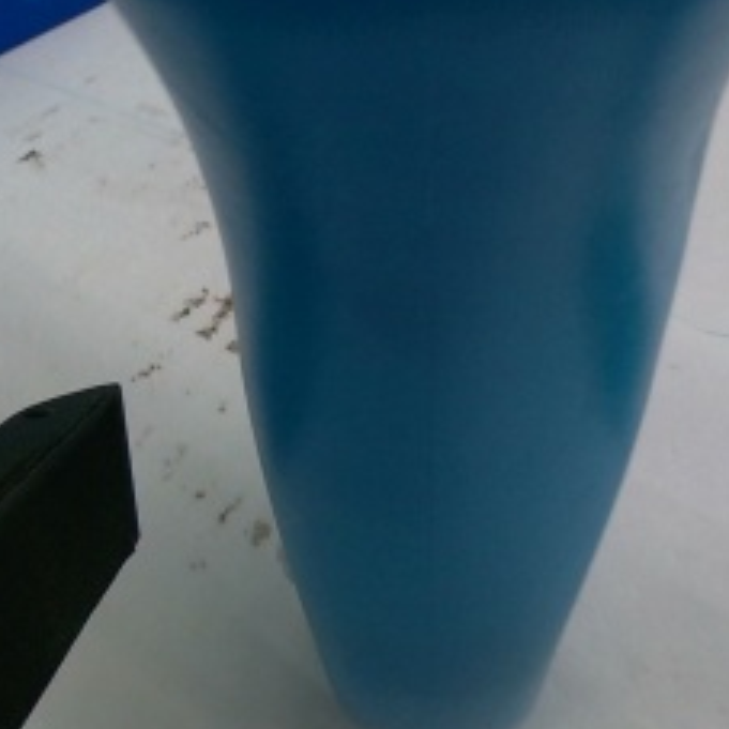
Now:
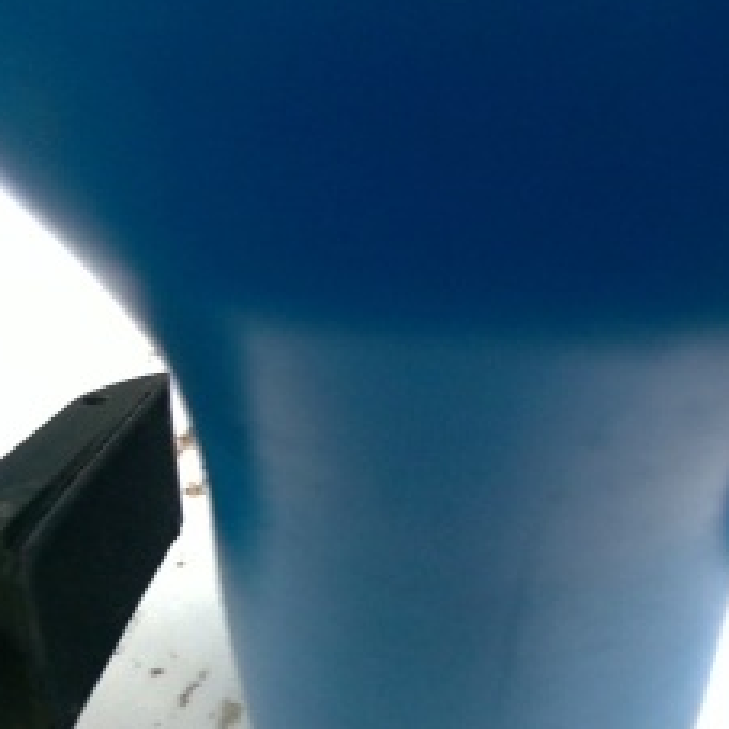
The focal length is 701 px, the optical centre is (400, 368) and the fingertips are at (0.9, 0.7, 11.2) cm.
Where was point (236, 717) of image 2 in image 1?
[266, 534]
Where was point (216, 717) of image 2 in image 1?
[250, 534]
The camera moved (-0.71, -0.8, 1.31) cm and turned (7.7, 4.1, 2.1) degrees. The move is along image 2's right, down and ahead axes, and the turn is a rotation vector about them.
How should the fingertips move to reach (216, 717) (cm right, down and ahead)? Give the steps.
In image 1: (250, 534)
Lens distortion: small
Without the rotation = (250, 534) rotated by (-7.7, -4.1, -2.1) degrees = (197, 648)
Shift in y = 648 - 717 = -69 px
Pixels from centre = 648 - 368 = 280 px
Depth = (focal length * move down - pixels from centre * move ahead) / shift = (701 * (-0.8) - 280 * 1.31) / (-69) = (-560.8 - 366.8) / (-69) = -927.6 / (-69) = 13.4 cm
Right of the camera = (x - centre x) * depth / focal length = (216 - 400) * 13.4 / 701 = -3.5 cm
Down from the camera = (y - centre y) * depth / focal length = (717 - 368) * 13.4 / 701 = 6.7 cm
From the fingertips = (right, down, depth) - fingertips = (-3.5, 6.7, 13.4) - (0.9, 0.7, 11.2) = (-4.4, 6.0, 2.2) cm
Would closing now pinch that exact spot? no
